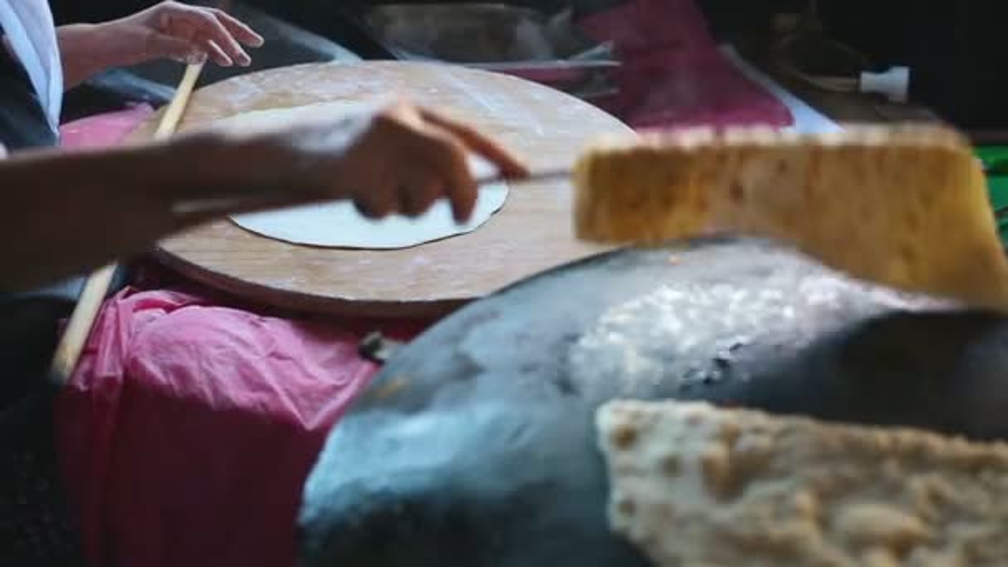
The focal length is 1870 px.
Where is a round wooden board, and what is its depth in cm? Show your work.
Location: (416, 266)
Endpoints: (163, 246), (630, 131)
Size in the image = sqrt((630 - 163)^2 + (246 - 131)^2) = 481 px
True size: about 63.4 cm
Distance from the camera = focal length * true size / size in the image = 1870 * 63.4 / 481 = 246.5 cm
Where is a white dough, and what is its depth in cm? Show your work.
Location: (344, 213)
Endpoints: (214, 126), (483, 222)
Size in the image = sqrt((483 - 214)^2 + (222 - 126)^2) = 286 px
True size: about 38.0 cm
Distance from the camera = focal length * true size / size in the image = 1870 * 38.0 / 286 = 248.5 cm
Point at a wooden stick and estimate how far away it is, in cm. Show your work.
Location: (106, 272)
Endpoints: (57, 382), (199, 63)
Size in the image = sqrt((199 - 57)^2 + (382 - 63)^2) = 349 px
True size: about 43.1 cm
Distance from the camera = focal length * true size / size in the image = 1870 * 43.1 / 349 = 230.9 cm
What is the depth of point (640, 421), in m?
1.721
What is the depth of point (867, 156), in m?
1.762
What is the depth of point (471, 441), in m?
1.754
